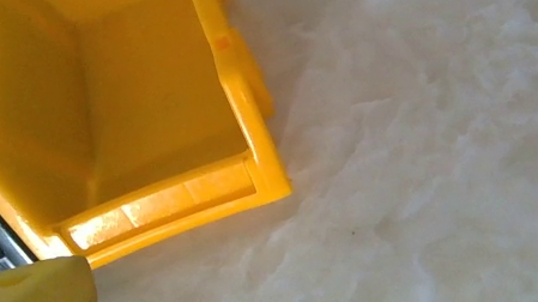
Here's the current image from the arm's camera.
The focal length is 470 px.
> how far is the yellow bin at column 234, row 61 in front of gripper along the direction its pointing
0.12 metres
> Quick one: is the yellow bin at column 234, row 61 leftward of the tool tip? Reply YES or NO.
YES
